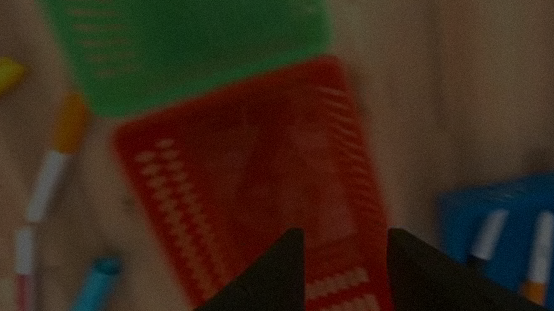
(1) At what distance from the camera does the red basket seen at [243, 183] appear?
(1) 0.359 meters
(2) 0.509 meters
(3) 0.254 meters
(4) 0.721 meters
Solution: (3) 0.254 meters
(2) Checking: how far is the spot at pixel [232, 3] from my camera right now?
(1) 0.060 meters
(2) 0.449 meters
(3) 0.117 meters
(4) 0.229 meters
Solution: (4) 0.229 meters
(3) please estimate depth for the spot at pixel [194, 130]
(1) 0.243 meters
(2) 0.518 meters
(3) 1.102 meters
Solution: (1) 0.243 meters
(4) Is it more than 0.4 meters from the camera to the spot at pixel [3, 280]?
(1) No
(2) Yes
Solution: (1) No
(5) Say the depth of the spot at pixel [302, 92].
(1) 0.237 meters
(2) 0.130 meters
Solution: (1) 0.237 meters
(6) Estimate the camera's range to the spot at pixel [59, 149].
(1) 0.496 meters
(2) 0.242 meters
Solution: (2) 0.242 meters
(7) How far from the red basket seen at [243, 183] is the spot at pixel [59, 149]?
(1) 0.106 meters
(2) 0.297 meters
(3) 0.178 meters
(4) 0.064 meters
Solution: (1) 0.106 meters
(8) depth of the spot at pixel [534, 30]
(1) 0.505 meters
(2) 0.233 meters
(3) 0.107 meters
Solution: (2) 0.233 meters
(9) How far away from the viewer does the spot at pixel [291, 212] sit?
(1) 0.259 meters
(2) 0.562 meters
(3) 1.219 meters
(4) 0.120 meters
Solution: (1) 0.259 meters
